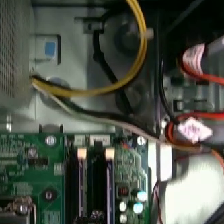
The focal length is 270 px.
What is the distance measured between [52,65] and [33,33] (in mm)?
31

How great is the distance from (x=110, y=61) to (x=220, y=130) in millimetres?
116

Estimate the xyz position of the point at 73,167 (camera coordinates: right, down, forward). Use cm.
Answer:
(-3.0, 4.3, 20.6)

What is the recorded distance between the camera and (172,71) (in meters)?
0.227

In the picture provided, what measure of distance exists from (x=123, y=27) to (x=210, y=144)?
12.9 cm

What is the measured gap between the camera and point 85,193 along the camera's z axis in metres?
0.204

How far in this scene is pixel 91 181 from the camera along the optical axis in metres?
0.204

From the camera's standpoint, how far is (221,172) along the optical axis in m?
0.248

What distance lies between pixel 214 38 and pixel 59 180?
0.474ft

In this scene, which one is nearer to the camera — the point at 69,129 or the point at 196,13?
the point at 196,13

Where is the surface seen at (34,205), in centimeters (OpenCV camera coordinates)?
(-6.1, 7.3, 19.9)

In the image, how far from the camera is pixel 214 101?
24.0cm

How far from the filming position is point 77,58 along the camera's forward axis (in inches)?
8.95

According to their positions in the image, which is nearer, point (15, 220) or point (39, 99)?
point (15, 220)

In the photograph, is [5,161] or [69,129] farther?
[69,129]

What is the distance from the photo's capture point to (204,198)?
0.244 metres

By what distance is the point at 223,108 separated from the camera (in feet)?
0.792

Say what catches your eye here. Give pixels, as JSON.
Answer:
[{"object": "yellow wire", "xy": [141, 50]}]
